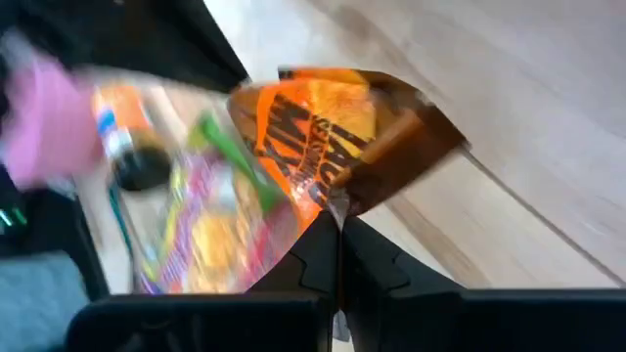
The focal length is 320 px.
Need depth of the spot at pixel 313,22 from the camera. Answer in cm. The spot at pixel 313,22 sits about 19.8cm away.
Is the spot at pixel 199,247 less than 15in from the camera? Yes.
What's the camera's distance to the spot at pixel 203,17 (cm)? Approximately 15.4cm.
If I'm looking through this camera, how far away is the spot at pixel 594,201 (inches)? The depth is 4.6in.
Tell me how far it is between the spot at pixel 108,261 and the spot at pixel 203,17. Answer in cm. It comes to 33.9cm.
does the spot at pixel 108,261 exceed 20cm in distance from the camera Yes.
